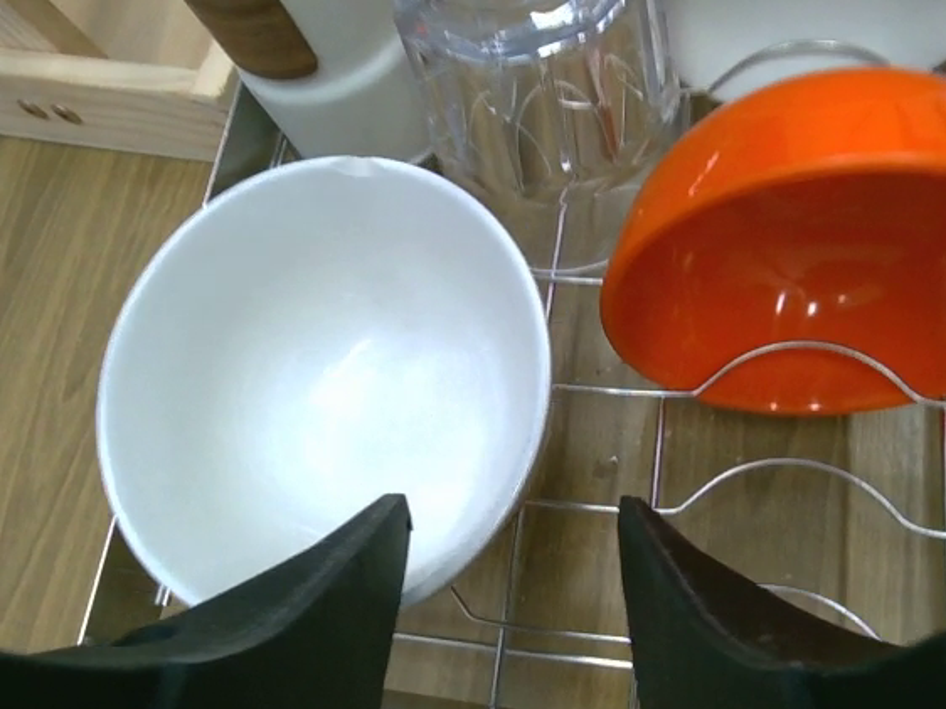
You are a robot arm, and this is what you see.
Would the horizontal pixel coordinate of the centre be larger than that of the cream bowl at pixel (330, 346)?
Answer:
yes
Which side edge of the image, left or right, would the cream bowl at pixel (330, 346) reach first if pushed sideways along the shortest route out?
Answer:
left
